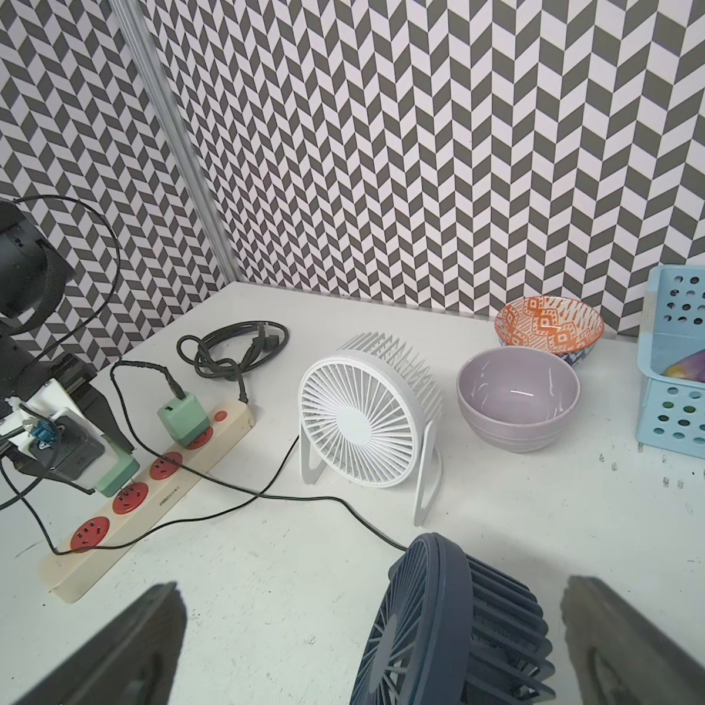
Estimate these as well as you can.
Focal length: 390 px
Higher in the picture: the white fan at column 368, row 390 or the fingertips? In the picture, the white fan at column 368, row 390 appears higher than the fingertips.
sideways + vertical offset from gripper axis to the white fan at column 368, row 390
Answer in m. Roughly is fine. It's 0.02 m right and 0.07 m down.
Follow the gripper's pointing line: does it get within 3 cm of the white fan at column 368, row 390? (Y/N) N
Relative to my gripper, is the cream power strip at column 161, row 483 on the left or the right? left
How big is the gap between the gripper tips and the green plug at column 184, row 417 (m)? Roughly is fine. About 0.40 m.
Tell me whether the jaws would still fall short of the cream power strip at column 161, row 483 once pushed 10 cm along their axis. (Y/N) Y
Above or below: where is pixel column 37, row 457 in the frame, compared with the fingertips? Pixel column 37, row 457 appears above the fingertips in the frame.
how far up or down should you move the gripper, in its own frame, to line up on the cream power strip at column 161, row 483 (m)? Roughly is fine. The gripper should go 0.21 m down.
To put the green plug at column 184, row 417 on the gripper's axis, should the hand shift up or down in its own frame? It's down in the gripper's frame.
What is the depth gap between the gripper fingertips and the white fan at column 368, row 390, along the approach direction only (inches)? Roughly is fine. Roughly 9 in ahead of the tips.
